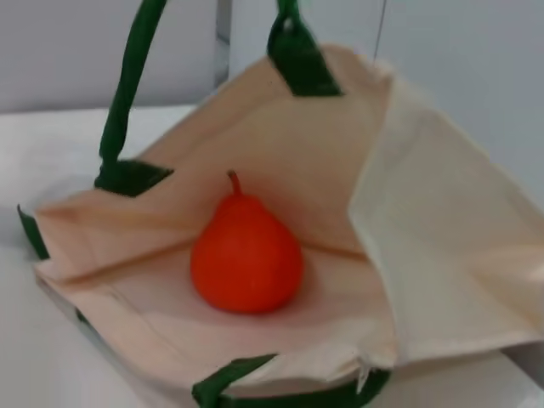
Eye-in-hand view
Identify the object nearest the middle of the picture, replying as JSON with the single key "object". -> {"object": "red-orange pear"}
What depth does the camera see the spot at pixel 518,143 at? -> The spot at pixel 518,143 sits about 39.7 centimeters away.
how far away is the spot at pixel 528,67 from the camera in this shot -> 38.0 centimeters from the camera.
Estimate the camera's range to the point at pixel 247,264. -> Roughly 36.3 centimeters from the viewpoint.
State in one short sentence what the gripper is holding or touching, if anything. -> No gripper is visible in the picture, so nothing can be seen being held or touched by one.
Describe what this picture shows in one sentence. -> A red-orange, pear-shaped object with a stem lies inside an open cream fabric bag with dark green handles, resting on a white surface.
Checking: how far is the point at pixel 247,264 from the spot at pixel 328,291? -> Straight line: 8.5 centimeters.
